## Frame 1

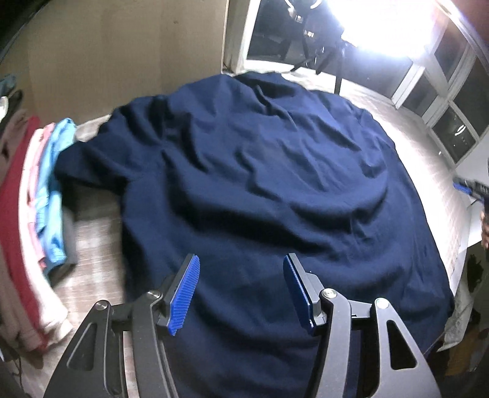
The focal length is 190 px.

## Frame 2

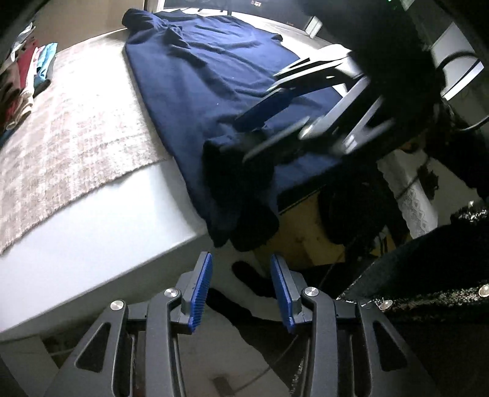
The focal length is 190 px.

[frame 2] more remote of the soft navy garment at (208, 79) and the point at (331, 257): The point at (331, 257)
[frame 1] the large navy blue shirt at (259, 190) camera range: 20 centimeters
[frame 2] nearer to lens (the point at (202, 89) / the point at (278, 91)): The point at (278, 91)
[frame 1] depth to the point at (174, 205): 17 centimeters
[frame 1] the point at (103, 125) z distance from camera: 18 centimeters
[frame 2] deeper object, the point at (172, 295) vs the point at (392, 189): The point at (392, 189)
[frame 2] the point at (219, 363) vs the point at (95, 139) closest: The point at (95, 139)
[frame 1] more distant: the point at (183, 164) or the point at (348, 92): The point at (348, 92)
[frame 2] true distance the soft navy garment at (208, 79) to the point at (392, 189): 109 centimeters
